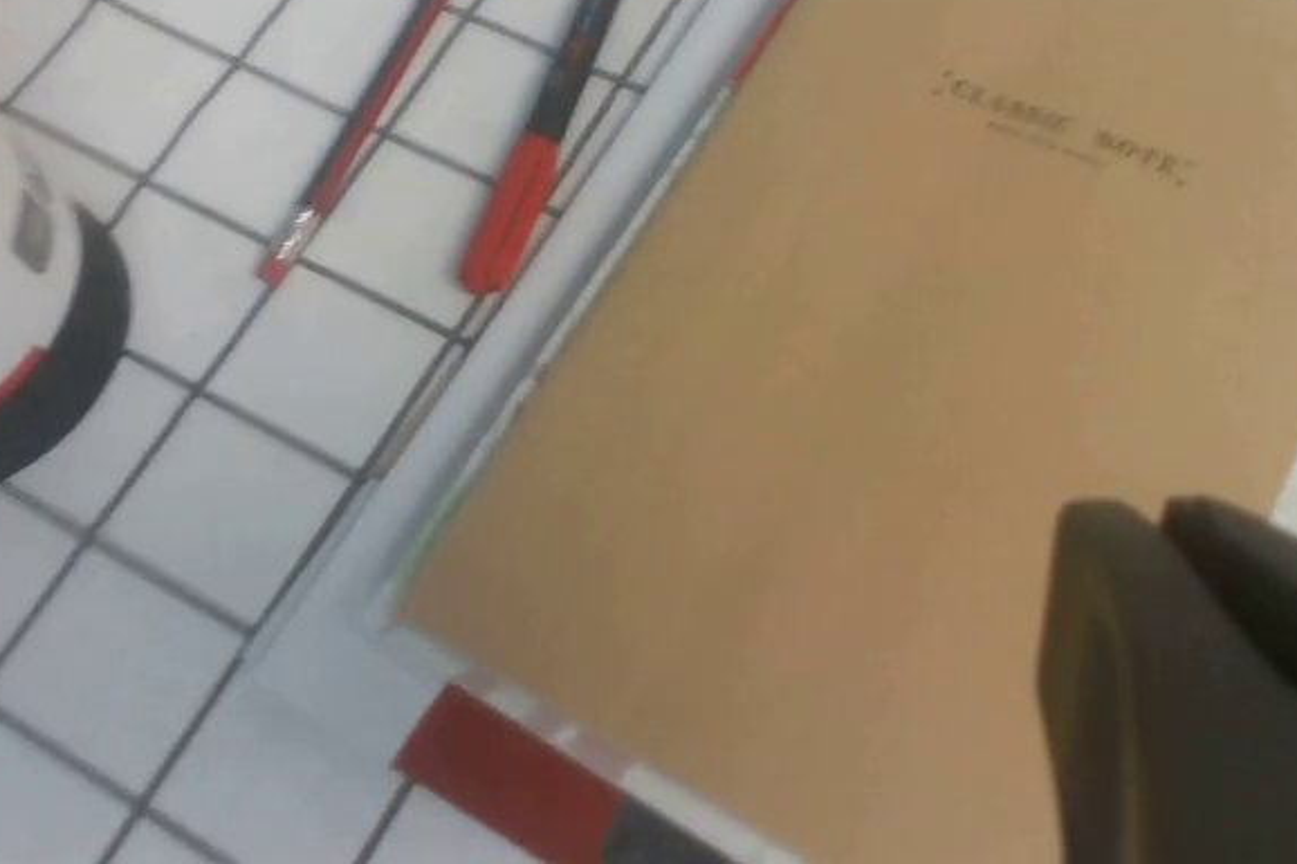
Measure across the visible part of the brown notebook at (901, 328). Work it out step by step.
Real size ≈ 12.6 cm
Edges: (672, 191), (1174, 493)
Apparent size = √((1174 - 672)² + (493 - 191)²) = 586 px
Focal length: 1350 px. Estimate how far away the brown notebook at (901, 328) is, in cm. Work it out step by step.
Depth = focal length × real size / apparent size = 1350 × 12.6 / 586 = 29.0 cm
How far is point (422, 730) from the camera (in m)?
0.284
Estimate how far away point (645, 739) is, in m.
0.263
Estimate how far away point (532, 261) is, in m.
0.334
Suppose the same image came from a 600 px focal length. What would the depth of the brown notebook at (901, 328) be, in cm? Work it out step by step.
Depth = focal length × real size / apparent size = 600 × 12.6 / 586 = 12.9 cm
